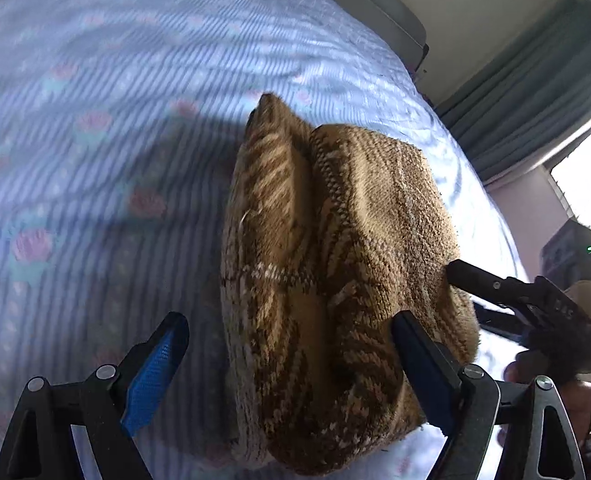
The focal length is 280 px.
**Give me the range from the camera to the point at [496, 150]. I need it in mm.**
The point at [496, 150] appears at a camera distance of 1518 mm.

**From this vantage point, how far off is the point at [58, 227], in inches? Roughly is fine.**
The point at [58, 227] lies at roughly 4 in from the camera.

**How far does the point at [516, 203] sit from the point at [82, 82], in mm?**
The direct distance between the point at [82, 82] and the point at [516, 203] works out to 2100 mm.

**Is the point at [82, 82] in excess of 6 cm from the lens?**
yep

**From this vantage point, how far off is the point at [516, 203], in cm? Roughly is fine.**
The distance between the lens and the point at [516, 203] is 145 cm.

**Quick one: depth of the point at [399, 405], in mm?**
The camera is separated from the point at [399, 405] by 97 mm.

